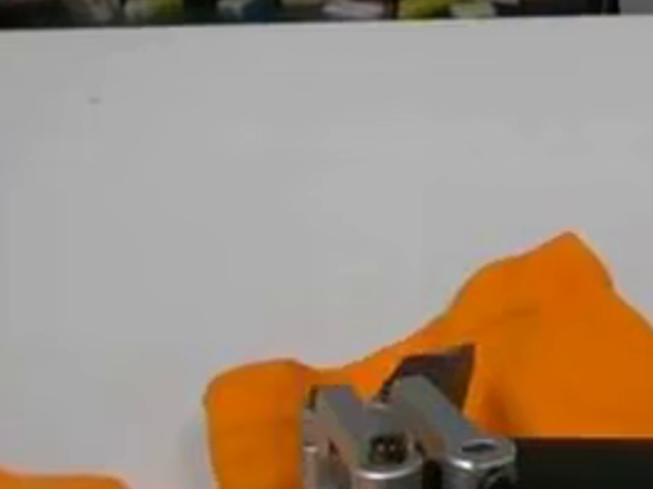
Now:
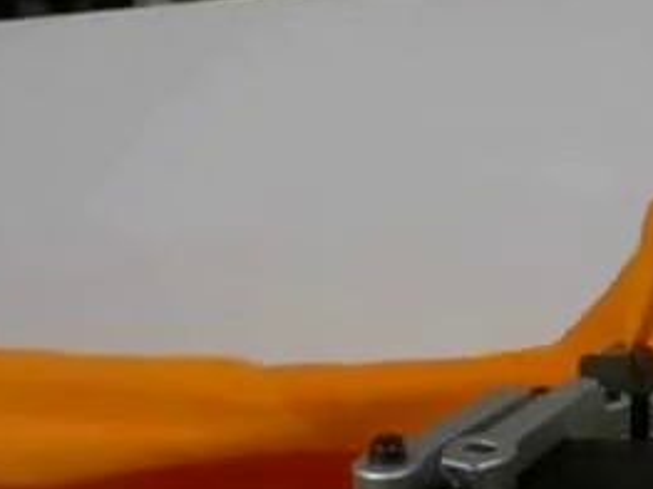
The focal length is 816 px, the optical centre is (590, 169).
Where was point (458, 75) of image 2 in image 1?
[365, 227]
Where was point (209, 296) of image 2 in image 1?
out of view
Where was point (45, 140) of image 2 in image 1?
out of view
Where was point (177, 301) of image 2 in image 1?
out of view
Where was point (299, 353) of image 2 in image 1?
out of view
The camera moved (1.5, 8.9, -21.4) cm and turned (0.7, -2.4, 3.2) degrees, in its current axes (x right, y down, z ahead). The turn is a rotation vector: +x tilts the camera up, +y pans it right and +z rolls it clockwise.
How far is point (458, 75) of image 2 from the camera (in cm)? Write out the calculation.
In image 1: (365, 227)
Lens distortion: small
With the camera's turn undone = (365, 227) rotated by (-0.7, 2.4, -3.2) degrees = (405, 248)
Shift in y = 248 - 75 = 173 px
Pixels from centre = 248 - 169 = 79 px
Depth = (focal length × move down - pixels from centre × move ahead) / shift = (816 × 8.9 - 79 × (-21.4)) / 173 = (7262.4 - (-1690.6)) / 173 = 8953 / 173 = 51.8 cm
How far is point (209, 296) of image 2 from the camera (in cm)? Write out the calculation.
In image 1: out of view, so can't triangulate
Depth ≈ 40.5 cm
